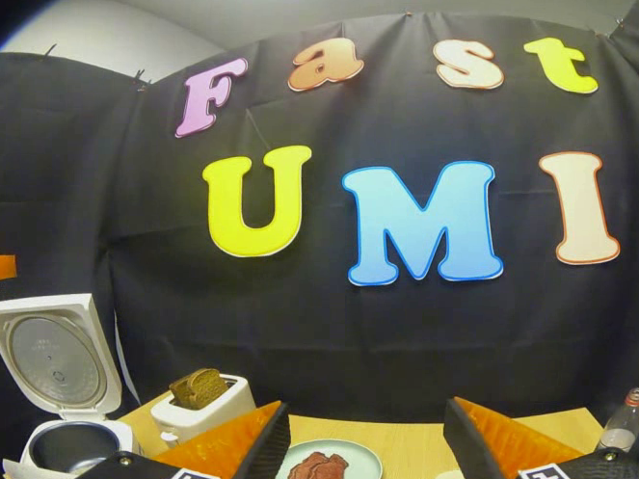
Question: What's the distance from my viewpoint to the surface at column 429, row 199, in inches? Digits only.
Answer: 25.4

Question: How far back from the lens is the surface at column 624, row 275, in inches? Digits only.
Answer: 17.3

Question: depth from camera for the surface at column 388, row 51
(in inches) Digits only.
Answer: 29.2

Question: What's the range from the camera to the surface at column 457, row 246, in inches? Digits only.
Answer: 23.9

